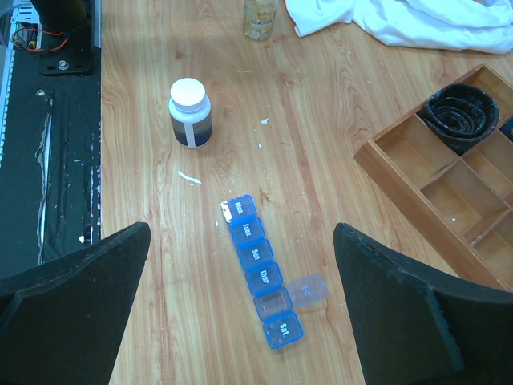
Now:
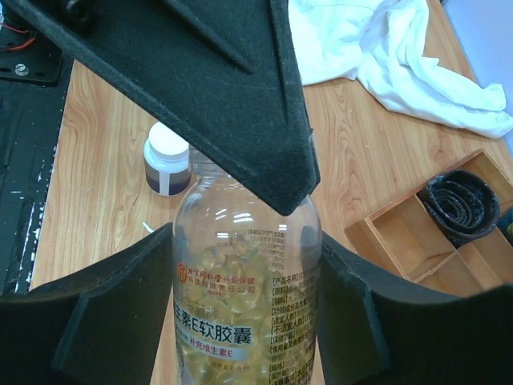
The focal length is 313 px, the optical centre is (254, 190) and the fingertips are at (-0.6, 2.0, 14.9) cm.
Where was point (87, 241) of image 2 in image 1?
[137, 191]
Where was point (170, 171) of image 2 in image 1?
[193, 120]
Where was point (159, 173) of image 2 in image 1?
[184, 124]
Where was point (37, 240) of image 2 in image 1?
[99, 194]
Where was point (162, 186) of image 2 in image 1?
[188, 138]
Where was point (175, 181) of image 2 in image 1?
[199, 131]
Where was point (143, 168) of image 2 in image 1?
[171, 129]
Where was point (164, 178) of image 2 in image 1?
[189, 129]
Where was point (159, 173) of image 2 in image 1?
[183, 125]
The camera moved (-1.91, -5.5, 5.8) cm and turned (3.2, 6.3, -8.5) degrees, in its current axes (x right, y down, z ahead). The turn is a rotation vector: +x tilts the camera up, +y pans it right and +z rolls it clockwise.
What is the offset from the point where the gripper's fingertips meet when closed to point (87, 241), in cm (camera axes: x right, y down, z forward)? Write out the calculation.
Same point in image 1: (137, 191)
Lens distortion: small
Without the rotation = (137, 191) rotated by (-3.2, -6.3, 8.5) degrees = (96, 188)
Parallax in y = 188 - 241 = -53 px
Pixels from centre = 188 - 190 = -2 px
Depth = (focal length * move down - pixels from centre * move ahead) / parallax = (313 * (-5.5) - (-2) * 5.8) / (-53) = (-1721.5 - (-11.6)) / (-53) = -1709.9 / (-53) = 32.3 cm
Right of the camera: about -17.3 cm
Down from the camera: about 5.4 cm
From the fingertips = (right, down, depth) - fingertips = (-17.3, 5.4, 32.3) - (-0.6, 2.0, 14.9) = (-16.7, 3.4, 17.4) cm
If I closed now, would that point be between the fingertips? no
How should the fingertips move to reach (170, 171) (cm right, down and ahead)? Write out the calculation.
Same point in image 1: (193, 120)
Lens distortion: small
Without the rotation = (193, 120) rotated by (-3.2, -6.3, 8.5) degrees = (167, 126)
Parallax in y = 126 - 171 = -45 px
Pixels from centre = 126 - 190 = -64 px
Depth = (focal length * move down - pixels from centre * move ahead) / parallax = (313 * (-5.5) - (-64) * 5.8) / (-45) = (-1721.5 - (-371.2)) / (-45) = -1350.3 / (-45) = 30.0 cm
Right of the camera = (x - centre x) * depth / focal length = (170 - 254) * 30.0 / 313 = -8.1 cm
Down from the camera = (y - centre y) * depth / focal length = (171 - 190) * 30.0 / 313 = -1.8 cm
From the fingertips = (right, down, depth) - fingertips = (-8.1, -1.8, 30.0) - (-0.6, 2.0, 14.9) = (-7.5, -3.8, 15.1) cm
If I closed now, would that point be between the fingertips? no
